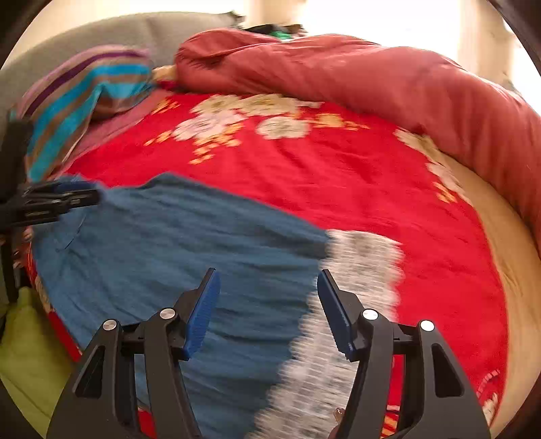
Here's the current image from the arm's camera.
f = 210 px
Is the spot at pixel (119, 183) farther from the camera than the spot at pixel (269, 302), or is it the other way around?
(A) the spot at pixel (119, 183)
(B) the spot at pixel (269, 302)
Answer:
A
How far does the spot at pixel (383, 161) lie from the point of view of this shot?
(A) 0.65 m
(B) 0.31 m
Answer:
B
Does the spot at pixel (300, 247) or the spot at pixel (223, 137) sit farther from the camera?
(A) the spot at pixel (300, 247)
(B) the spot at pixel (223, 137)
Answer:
B
